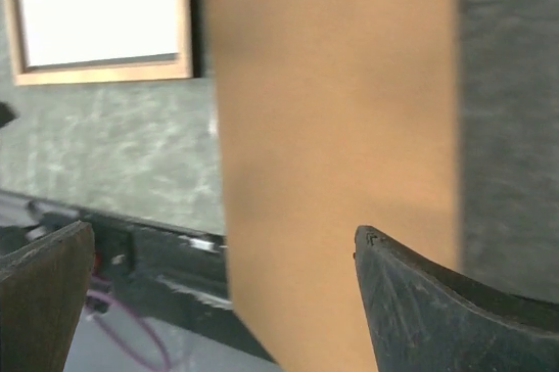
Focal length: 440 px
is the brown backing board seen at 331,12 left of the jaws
No.

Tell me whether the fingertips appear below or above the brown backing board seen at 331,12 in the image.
Below.

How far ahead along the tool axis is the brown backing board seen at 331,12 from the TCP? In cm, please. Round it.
13

